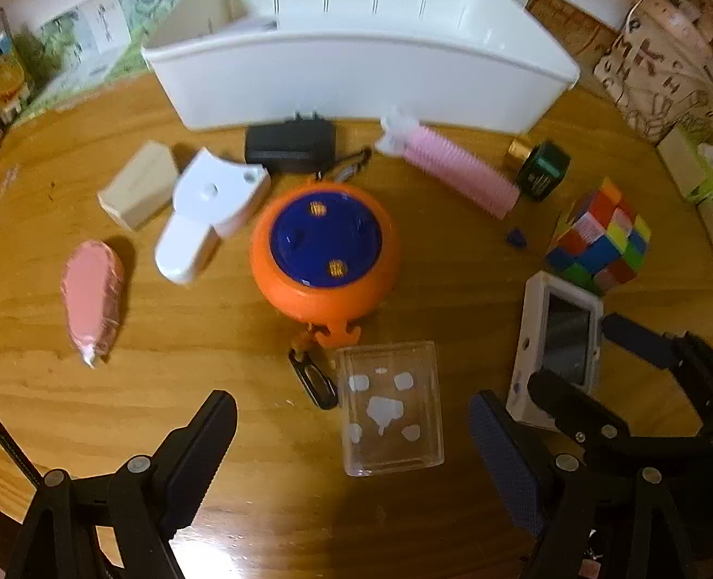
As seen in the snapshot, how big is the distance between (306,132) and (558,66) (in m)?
0.213

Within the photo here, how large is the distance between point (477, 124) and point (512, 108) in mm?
33

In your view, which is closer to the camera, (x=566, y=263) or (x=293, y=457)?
(x=293, y=457)

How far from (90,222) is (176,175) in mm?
86

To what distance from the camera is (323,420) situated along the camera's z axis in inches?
6.35

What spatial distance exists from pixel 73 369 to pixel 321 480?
0.559ft

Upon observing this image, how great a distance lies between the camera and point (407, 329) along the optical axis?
7.15 inches

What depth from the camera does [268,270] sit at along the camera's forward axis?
5.90 inches

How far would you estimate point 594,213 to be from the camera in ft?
0.524

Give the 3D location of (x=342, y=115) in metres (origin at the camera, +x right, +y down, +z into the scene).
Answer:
(-0.010, -0.128, 0.221)

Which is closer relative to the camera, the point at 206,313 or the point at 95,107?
the point at 206,313

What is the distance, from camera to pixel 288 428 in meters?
0.158

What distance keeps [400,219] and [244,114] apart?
0.445 feet

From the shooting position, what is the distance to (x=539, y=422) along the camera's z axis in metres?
0.148

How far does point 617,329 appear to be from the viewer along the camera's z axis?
15.8 cm

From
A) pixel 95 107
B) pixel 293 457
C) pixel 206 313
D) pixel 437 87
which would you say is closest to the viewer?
pixel 293 457

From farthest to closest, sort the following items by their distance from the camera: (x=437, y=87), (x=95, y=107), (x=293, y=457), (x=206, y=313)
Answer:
(x=95, y=107), (x=437, y=87), (x=206, y=313), (x=293, y=457)

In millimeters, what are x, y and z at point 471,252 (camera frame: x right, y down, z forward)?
(73, -24, 202)

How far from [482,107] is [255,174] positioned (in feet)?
0.562

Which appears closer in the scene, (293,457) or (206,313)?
(293,457)

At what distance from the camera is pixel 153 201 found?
17.9cm

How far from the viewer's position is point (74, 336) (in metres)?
0.144

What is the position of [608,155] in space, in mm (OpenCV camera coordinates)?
(278, -152, 269)
